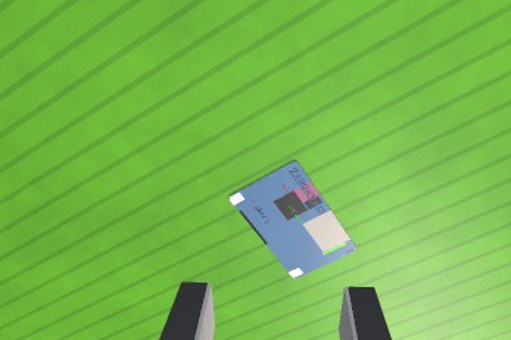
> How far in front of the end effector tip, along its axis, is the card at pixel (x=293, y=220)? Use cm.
10.9
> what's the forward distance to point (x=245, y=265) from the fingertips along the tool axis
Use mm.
108
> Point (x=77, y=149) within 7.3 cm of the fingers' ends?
nope
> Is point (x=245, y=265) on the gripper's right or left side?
left
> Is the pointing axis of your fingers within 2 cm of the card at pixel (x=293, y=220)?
nope
